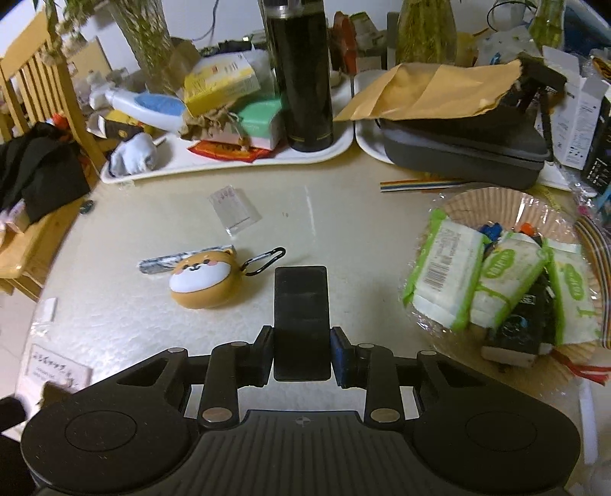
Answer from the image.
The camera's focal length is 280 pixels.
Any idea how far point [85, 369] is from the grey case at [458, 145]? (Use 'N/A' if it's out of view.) about 474mm
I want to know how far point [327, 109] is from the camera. about 314mm
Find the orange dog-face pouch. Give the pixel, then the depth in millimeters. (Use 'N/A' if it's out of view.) [202, 278], 235mm
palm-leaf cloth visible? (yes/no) no
